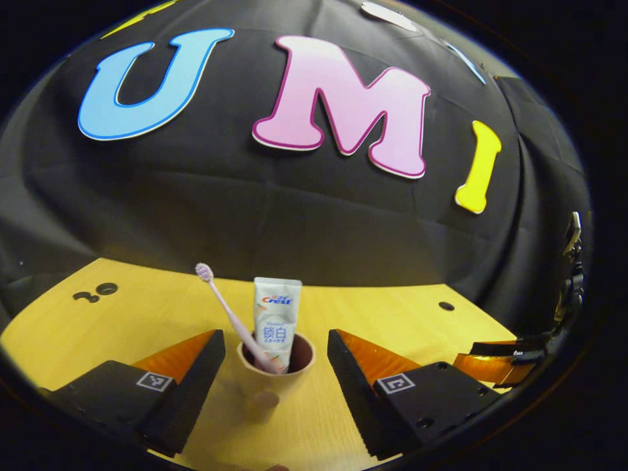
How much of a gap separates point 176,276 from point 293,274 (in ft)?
0.857

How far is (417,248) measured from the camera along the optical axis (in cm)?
49.6

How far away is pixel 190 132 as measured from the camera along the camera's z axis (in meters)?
0.261

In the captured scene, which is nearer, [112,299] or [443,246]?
[112,299]

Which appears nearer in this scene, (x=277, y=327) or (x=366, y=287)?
(x=277, y=327)

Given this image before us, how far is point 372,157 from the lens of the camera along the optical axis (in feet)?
1.181

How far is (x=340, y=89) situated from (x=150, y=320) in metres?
0.549

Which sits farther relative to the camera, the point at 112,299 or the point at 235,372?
the point at 112,299

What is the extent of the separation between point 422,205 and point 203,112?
0.490 m

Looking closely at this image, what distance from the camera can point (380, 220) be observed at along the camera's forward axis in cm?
42.8

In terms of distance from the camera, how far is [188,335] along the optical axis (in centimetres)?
23.5

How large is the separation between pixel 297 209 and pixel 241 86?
0.273 metres

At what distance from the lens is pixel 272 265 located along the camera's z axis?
424 mm

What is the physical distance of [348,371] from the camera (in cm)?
9.2

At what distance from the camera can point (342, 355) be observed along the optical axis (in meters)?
0.109

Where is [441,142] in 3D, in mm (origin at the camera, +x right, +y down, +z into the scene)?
(310, -244, 380)

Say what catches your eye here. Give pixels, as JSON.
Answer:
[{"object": "tan handled cup", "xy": [275, 373]}, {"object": "pink toothbrush", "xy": [238, 326]}]

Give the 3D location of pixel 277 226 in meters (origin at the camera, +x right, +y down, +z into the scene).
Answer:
(-0.068, -0.019, 0.383)
